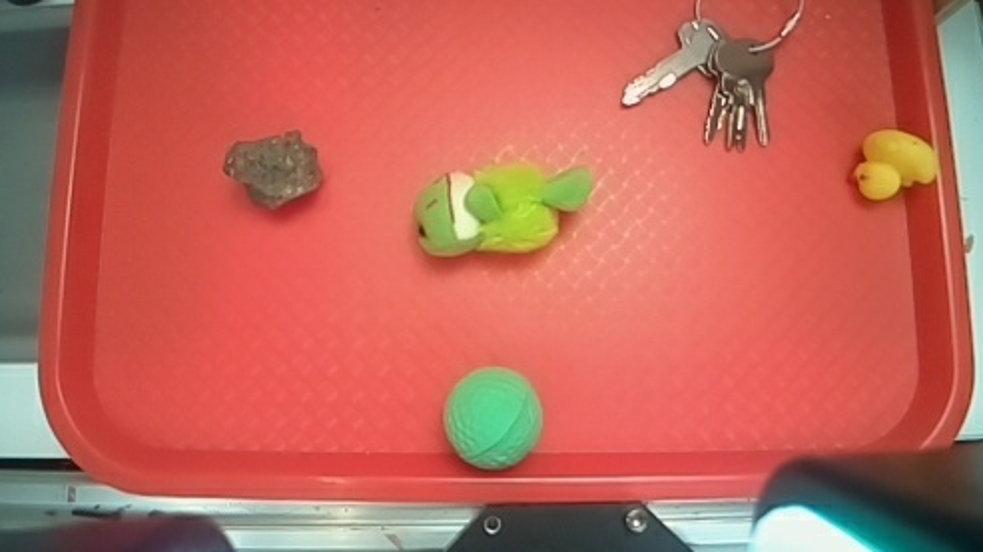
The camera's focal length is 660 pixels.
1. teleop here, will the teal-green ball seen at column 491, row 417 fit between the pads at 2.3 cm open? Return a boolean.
false
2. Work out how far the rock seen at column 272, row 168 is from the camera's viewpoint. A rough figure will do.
27 cm
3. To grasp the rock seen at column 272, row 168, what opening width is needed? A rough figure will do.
4 cm
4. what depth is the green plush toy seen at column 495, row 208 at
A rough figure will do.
26 cm
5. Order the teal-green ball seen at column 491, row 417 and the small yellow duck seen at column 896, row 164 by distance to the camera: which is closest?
the teal-green ball
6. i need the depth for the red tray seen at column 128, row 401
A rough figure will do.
28 cm
